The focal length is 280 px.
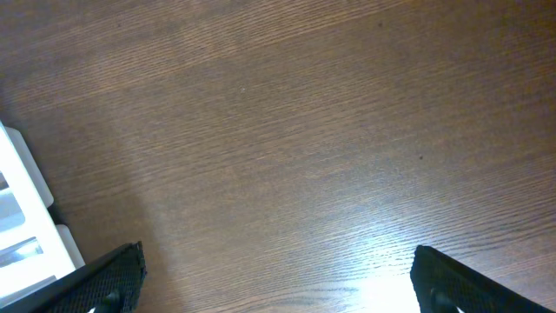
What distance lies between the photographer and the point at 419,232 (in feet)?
0.987

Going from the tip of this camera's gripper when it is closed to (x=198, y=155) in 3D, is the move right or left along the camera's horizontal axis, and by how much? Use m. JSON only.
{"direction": "left", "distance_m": 0.078}

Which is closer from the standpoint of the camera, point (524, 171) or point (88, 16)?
point (88, 16)

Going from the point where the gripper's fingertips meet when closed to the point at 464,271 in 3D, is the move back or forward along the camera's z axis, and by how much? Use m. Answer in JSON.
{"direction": "back", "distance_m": 0.023}

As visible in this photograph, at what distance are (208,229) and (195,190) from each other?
43 mm

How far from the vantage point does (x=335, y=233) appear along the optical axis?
298mm

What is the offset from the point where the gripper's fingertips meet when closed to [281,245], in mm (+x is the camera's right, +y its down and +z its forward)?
(6, 60, 203)

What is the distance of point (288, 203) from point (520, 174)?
0.250 m

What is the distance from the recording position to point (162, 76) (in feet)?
0.907

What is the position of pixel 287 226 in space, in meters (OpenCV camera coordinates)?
(0.013, 0.074, 0.296)

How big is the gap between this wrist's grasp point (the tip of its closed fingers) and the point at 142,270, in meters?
0.046

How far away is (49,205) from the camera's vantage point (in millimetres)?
272

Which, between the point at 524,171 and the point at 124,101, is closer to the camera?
the point at 124,101

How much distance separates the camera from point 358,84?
0.930ft

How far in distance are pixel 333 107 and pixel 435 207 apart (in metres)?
0.154

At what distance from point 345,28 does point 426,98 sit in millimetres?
110

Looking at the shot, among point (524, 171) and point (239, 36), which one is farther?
point (524, 171)

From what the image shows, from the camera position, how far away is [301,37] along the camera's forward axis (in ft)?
0.910

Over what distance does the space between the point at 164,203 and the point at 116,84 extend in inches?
4.98

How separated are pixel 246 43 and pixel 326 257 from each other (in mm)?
236

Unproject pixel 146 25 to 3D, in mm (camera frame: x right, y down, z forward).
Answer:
(-125, -126, 271)

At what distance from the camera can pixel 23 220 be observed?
270 mm

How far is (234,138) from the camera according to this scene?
0.285 m

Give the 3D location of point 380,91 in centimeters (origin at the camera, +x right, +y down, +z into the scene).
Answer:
(10.6, -6.4, 28.5)

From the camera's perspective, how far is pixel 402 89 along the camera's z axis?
285 millimetres
